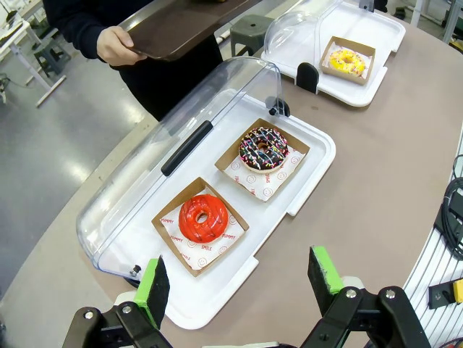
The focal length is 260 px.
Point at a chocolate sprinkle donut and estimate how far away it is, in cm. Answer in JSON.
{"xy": [262, 150], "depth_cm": 49.7}
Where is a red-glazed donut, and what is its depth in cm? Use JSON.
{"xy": [203, 204], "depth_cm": 46.6}
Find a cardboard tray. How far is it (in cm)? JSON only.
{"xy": [228, 156], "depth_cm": 51.9}
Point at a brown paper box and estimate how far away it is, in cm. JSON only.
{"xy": [198, 185], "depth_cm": 49.9}
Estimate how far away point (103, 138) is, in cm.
193.6
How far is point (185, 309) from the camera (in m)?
0.424
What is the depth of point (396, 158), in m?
0.477
